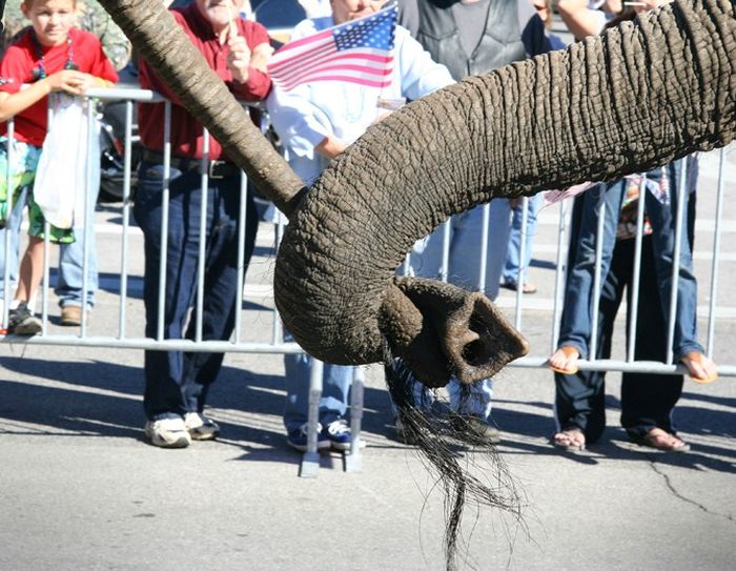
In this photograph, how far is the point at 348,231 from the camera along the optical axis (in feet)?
14.9

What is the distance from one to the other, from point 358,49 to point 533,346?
4.98 meters

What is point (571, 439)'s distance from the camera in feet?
40.3

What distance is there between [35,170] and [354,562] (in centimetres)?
343

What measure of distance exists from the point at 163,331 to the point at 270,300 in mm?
5067

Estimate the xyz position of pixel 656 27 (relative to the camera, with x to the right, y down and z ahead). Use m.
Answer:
(0.52, -0.47, 4.74)

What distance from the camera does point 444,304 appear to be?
4.96m

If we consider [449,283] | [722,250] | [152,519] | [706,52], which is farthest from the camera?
[722,250]

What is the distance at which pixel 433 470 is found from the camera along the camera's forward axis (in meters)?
11.3

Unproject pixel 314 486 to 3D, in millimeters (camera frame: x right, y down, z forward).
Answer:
(-225, 850, 11125)

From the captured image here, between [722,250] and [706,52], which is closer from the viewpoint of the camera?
[706,52]

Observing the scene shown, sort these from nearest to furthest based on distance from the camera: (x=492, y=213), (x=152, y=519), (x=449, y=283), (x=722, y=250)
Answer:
(x=449, y=283)
(x=152, y=519)
(x=492, y=213)
(x=722, y=250)

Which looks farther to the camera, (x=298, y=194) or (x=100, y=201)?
(x=100, y=201)

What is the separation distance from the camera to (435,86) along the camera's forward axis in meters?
11.6

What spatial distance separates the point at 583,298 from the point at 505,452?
0.80 m

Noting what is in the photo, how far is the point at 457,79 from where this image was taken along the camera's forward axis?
1202cm

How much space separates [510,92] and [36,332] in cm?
737

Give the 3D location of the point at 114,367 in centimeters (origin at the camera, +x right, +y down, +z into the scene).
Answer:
(-141, 46, 1461)

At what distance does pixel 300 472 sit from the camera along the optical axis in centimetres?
1144

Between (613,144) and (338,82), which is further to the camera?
(338,82)

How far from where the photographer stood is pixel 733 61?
181 inches

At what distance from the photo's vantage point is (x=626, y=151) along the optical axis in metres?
4.73

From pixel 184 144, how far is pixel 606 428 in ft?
9.20
